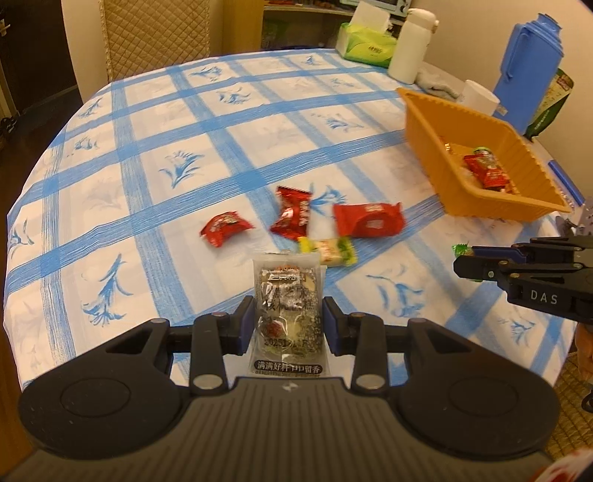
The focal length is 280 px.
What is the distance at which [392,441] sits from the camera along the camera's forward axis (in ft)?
0.14

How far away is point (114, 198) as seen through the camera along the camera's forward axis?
24.3 centimetres

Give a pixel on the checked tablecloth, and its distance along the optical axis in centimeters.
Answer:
(148,155), 28.3 centimeters

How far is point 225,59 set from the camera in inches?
18.35

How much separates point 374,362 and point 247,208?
8.35 inches

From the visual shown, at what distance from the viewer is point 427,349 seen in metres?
0.07

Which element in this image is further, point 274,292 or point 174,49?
point 174,49

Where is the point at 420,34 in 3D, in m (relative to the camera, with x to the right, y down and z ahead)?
(0.267, -0.434, 0.422)

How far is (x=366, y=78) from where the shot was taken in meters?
0.50

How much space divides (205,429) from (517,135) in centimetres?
58.1

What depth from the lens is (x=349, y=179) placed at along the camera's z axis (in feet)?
0.99

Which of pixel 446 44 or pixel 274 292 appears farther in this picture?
pixel 446 44

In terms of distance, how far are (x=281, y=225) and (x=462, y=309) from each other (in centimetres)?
19.3

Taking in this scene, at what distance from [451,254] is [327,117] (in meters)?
0.25

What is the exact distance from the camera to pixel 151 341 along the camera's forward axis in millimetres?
74

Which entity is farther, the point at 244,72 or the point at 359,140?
the point at 244,72

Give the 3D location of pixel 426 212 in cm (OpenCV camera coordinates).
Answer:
(15.0, -3.3, 29.5)

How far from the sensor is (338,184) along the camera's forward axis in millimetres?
295

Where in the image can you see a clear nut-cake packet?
[287, 308]
